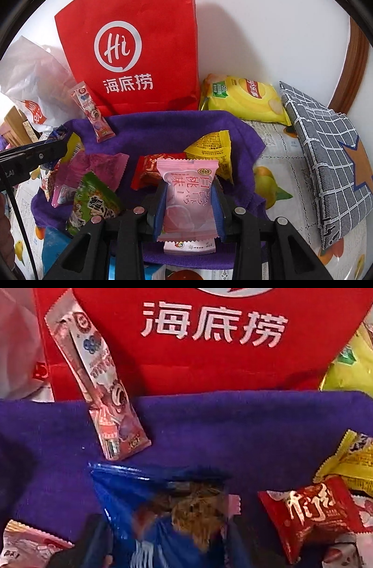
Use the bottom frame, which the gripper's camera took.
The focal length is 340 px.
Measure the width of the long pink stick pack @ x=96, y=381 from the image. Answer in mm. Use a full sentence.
In reality, the long pink stick pack @ x=96, y=381 is 24mm wide.

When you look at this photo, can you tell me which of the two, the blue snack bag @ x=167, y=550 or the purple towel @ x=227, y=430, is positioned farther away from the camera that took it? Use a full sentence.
Between the blue snack bag @ x=167, y=550 and the purple towel @ x=227, y=430, the one lying at greater depth is the purple towel.

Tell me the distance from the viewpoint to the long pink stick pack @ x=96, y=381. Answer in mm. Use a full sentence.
The camera is separated from the long pink stick pack @ x=96, y=381 by 180mm.

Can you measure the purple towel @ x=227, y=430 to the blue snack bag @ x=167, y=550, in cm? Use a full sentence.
The purple towel @ x=227, y=430 and the blue snack bag @ x=167, y=550 sit about 16.2cm from each other.

